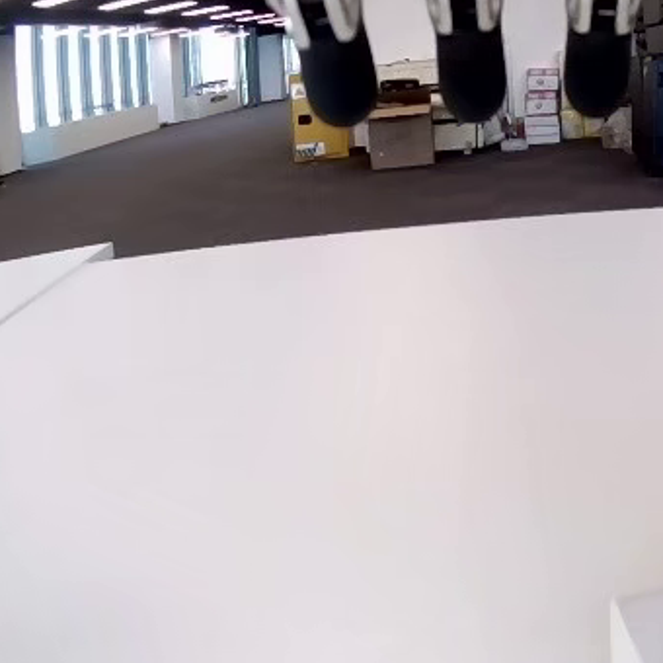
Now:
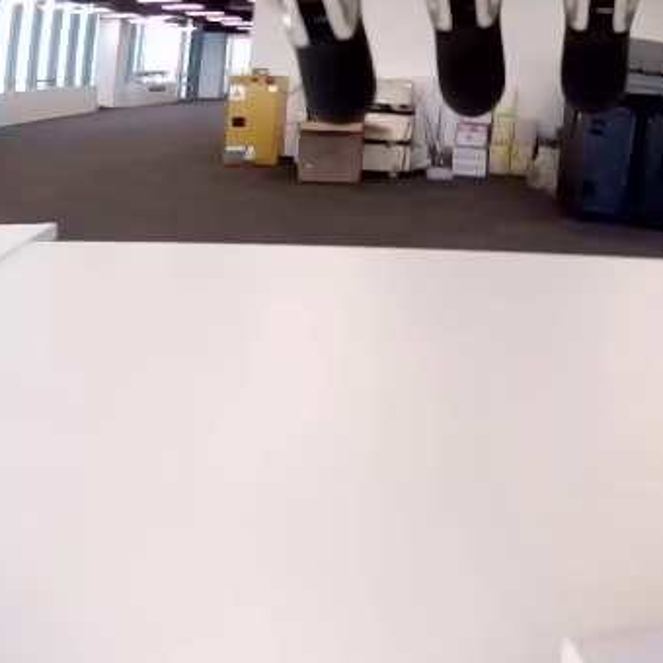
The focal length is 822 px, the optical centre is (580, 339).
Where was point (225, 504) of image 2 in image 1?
[276, 496]
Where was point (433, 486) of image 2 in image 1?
[490, 456]
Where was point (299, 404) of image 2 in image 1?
[355, 388]
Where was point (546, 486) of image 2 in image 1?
[608, 445]
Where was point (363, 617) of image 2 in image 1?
[412, 598]
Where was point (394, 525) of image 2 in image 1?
[448, 500]
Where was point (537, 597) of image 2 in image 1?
[594, 563]
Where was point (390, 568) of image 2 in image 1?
[442, 545]
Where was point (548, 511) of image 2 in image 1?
[609, 471]
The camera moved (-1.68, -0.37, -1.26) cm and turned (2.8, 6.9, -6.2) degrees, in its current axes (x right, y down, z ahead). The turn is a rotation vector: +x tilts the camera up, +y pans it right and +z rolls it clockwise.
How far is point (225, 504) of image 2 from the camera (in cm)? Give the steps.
Match in image 1: (276, 496)
Lens distortion: too large to triangulate
Depth by eye ≈ 24.7 cm
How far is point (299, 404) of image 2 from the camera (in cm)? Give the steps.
Match in image 1: (355, 388)
Lens distortion: too large to triangulate
Depth by eye ≈ 33.4 cm
